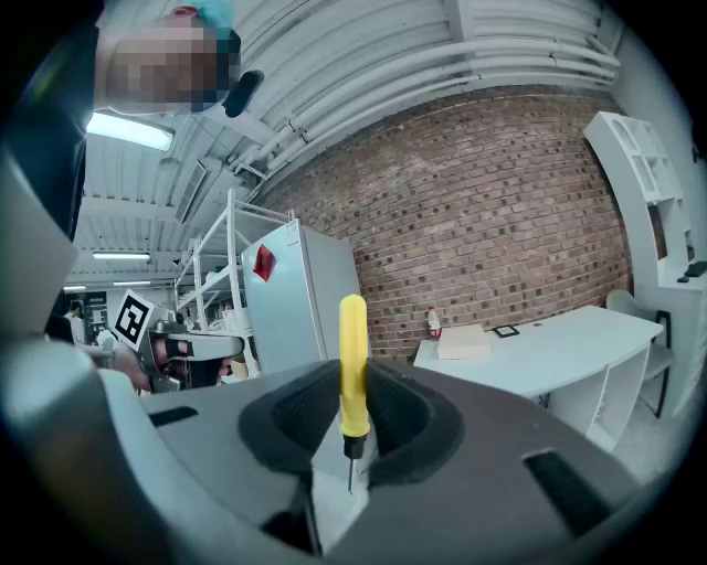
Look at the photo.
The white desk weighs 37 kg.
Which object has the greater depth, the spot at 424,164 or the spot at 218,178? the spot at 218,178
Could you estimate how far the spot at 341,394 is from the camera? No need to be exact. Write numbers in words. four inches
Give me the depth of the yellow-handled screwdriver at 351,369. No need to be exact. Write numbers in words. four inches
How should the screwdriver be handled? Hold it by the handle and keep the thin metal tip pointed away from people.
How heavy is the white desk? 37 kg
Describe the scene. A gripper holds a yellow-handled tool in a large room with a brick wall and a white ceiling lined with pipes. A white desk with a bottle and a box on it stands to the right, and a tall pale cabinet with a red decoration is near the center. A person with a blurred face leans in at the upper left.
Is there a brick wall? Yes, a brick wall fills much of the background.
